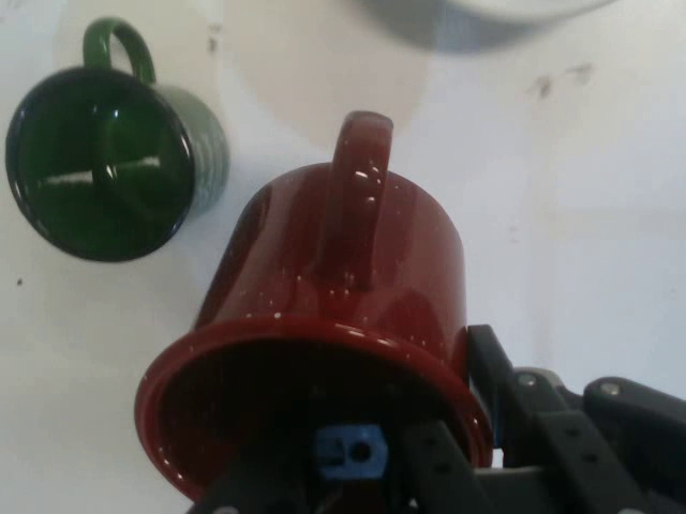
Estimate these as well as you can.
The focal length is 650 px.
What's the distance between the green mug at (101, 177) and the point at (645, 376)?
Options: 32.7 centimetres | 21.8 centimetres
32.7 centimetres
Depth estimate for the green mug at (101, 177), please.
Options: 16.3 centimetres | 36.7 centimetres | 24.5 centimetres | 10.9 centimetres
36.7 centimetres
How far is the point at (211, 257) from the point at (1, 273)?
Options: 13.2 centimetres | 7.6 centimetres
13.2 centimetres
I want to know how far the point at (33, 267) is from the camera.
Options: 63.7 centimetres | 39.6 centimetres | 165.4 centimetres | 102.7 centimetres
39.6 centimetres
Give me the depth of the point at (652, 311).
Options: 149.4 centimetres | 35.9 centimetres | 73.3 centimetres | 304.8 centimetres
35.9 centimetres
